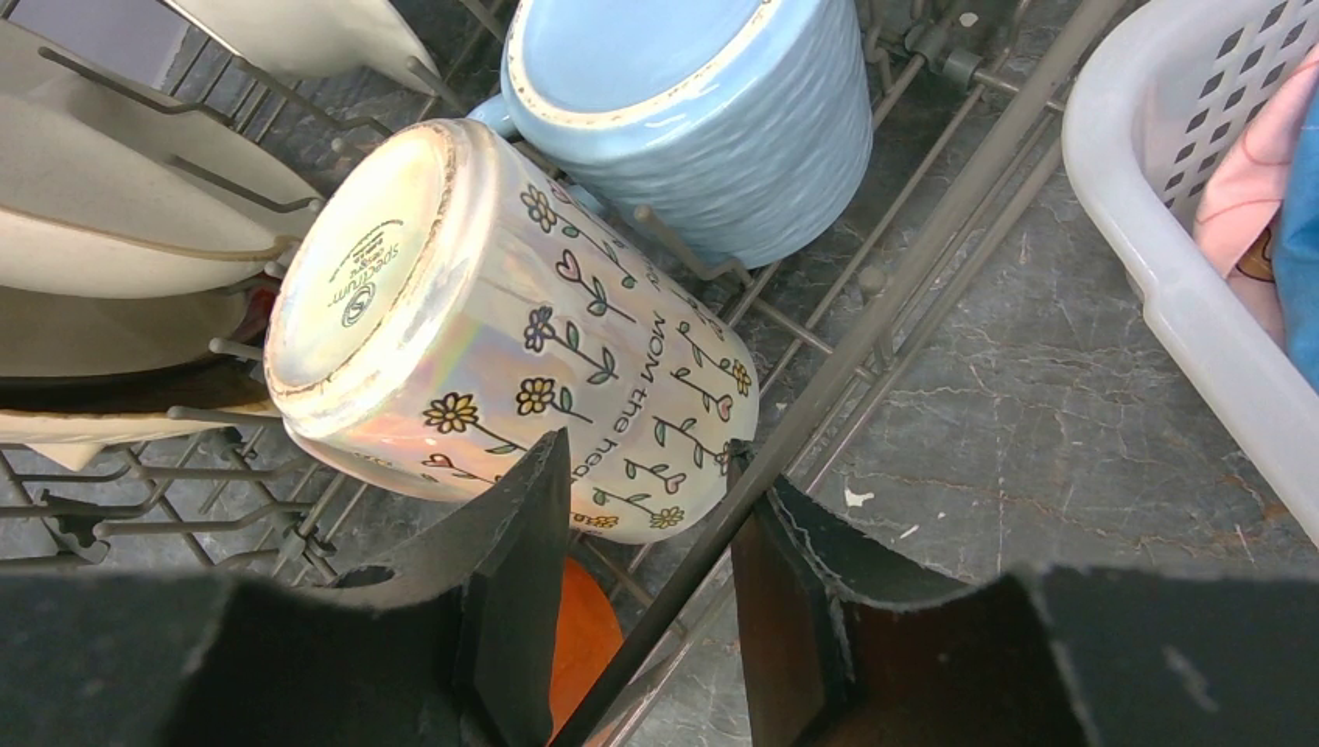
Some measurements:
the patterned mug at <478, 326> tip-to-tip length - 0.14 metres
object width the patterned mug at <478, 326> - 0.09 metres
